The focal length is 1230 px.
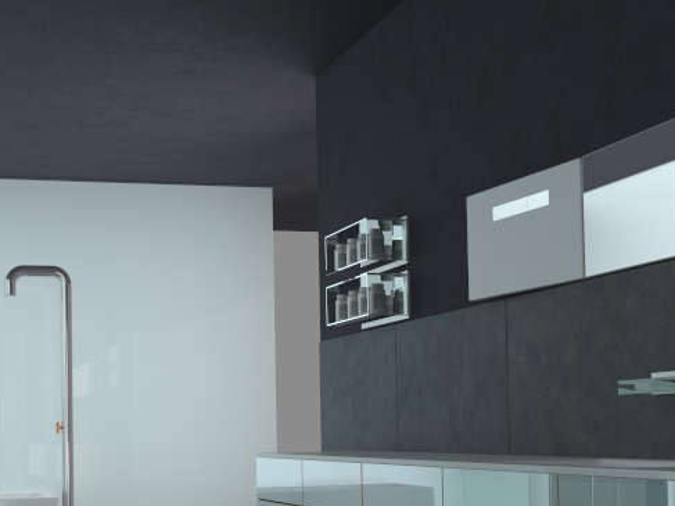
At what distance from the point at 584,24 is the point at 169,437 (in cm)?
767

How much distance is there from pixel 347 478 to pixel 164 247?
672cm

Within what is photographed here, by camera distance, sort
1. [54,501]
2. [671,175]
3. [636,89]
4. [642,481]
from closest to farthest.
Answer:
1. [642,481]
2. [671,175]
3. [636,89]
4. [54,501]

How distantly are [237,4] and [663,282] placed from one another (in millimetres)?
3554

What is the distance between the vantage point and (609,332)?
17.6 ft

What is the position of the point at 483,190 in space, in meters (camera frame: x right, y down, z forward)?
(0.74, -0.31, 6.56)

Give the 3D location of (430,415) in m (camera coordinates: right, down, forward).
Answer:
(0.52, 0.92, 7.02)

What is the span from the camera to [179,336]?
1245 centimetres

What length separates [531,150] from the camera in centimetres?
610

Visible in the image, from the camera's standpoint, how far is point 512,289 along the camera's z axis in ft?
19.8

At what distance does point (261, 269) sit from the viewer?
12849 millimetres

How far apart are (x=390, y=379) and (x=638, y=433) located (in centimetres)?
264

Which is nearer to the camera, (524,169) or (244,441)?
(524,169)

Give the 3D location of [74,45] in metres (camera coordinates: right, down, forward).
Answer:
(-1.74, -1.37, 8.15)

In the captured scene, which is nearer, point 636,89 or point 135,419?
point 636,89

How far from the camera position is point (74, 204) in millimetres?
12278

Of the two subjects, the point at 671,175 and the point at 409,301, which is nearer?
the point at 671,175

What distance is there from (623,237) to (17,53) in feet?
15.3

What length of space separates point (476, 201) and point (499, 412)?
1.06m

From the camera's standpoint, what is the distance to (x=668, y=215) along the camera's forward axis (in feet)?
16.3

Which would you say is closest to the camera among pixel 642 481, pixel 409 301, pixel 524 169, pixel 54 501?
pixel 642 481

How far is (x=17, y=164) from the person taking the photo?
1153 centimetres

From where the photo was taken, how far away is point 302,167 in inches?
479
